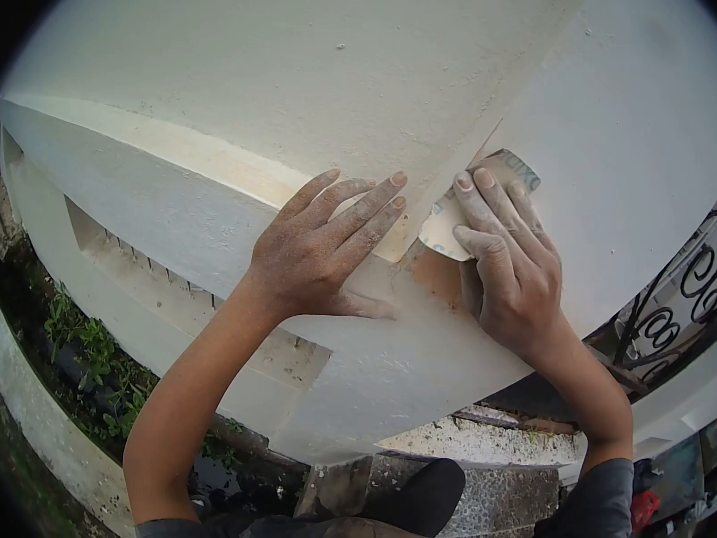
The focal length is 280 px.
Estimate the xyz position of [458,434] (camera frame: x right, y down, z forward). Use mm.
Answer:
(288, 486, 664)

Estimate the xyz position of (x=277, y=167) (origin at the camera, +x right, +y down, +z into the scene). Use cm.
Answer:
(-8.0, -10.0, 24.9)

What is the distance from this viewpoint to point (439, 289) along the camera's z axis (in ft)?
0.75

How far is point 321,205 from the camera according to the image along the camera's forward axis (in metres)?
0.19

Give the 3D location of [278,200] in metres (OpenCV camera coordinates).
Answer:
(-0.067, -0.057, 0.218)

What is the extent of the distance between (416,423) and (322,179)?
1.458 ft

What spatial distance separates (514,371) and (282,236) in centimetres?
31.6

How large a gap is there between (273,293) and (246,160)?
135mm

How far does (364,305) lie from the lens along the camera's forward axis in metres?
0.24

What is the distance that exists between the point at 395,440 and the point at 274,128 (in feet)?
2.28

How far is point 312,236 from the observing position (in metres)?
0.20

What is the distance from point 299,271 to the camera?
0.20 meters

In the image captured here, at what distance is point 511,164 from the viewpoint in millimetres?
145

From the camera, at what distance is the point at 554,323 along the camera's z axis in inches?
6.39

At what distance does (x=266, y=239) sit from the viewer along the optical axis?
213 millimetres

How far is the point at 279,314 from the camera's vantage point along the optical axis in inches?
9.01

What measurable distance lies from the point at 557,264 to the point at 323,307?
18.4 centimetres

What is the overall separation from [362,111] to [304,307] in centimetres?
17.1
